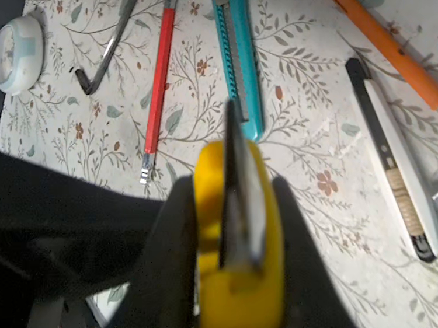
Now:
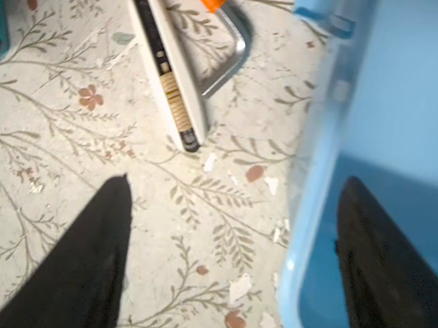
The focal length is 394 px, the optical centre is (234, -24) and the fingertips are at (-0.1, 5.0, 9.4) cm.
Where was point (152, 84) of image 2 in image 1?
[379, 179]
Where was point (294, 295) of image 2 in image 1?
out of view
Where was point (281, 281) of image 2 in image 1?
out of view
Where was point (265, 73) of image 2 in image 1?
out of view
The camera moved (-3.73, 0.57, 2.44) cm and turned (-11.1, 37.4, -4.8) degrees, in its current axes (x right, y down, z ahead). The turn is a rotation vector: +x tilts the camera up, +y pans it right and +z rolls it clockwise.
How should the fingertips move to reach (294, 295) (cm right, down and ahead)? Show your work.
Match in image 1: out of view, so can't triangulate
Estimated depth ≈ 14.6 cm
Right of the camera ≈ 2.2 cm
Down from the camera ≈ 11.1 cm
From the fingertips = (right, down, depth) - fingertips = (2.2, 11.1, 14.6) - (-0.1, 5.0, 9.4) = (2.3, 6.1, 5.2) cm
Between the fingers? no
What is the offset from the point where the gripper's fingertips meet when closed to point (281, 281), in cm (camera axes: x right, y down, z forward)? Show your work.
Match in image 1: out of view, so can't triangulate
Estimated depth ≈ 14.8 cm
Right of the camera ≈ 1.8 cm
Down from the camera ≈ 10.8 cm
From the fingertips = (right, down, depth) - fingertips = (1.8, 10.8, 14.8) - (-0.1, 5.0, 9.4) = (1.9, 5.8, 5.4) cm
Between the fingers? no
